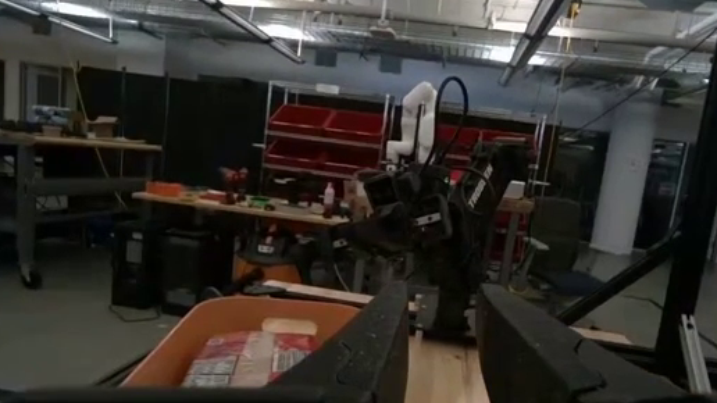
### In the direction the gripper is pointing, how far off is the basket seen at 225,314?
Around 32.4 cm.

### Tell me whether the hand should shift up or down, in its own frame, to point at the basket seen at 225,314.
Down.

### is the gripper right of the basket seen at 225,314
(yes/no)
Yes.

